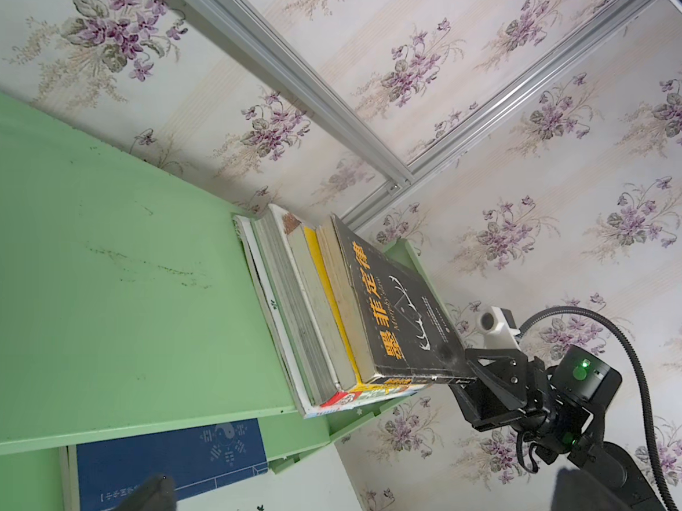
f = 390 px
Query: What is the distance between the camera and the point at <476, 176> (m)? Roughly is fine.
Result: 0.79 m.
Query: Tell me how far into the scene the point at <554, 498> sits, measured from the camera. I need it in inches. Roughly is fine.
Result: Roughly 4 in from the viewpoint.
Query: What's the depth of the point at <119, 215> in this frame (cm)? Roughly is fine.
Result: About 27 cm.
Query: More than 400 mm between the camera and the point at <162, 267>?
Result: No.
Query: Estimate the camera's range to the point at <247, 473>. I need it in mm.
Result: 391 mm from the camera.
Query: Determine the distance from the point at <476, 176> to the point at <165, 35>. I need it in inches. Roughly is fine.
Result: Looks like 23 in.
